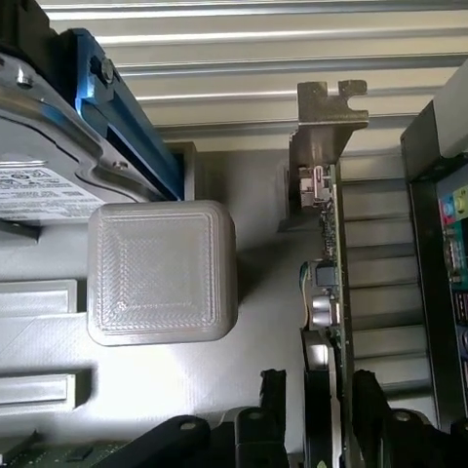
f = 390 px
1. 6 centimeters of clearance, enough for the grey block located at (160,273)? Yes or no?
Yes
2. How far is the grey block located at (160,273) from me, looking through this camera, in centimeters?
7.4 centimeters
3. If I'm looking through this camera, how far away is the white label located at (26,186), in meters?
0.135 meters
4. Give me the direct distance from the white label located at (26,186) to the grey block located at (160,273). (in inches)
3.7 inches
